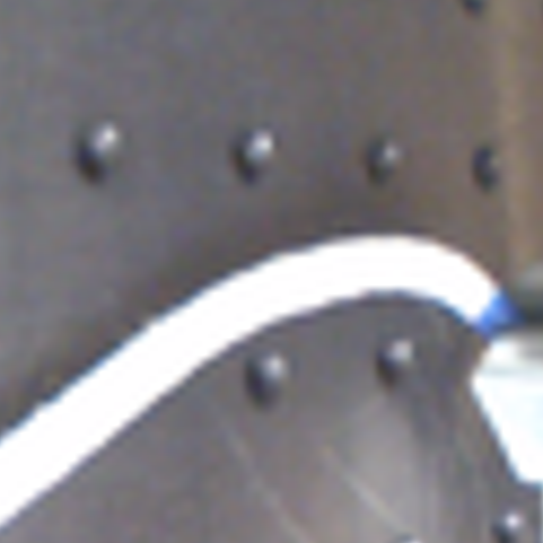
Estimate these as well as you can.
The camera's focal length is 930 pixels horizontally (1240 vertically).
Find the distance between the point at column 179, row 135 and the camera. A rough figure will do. 14 cm
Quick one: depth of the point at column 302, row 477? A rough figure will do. 15 cm
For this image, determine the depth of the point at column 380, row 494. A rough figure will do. 15 cm
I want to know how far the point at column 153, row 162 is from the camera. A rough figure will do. 14 cm
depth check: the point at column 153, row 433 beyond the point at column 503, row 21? no
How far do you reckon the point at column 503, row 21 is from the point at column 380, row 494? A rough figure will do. 8 cm
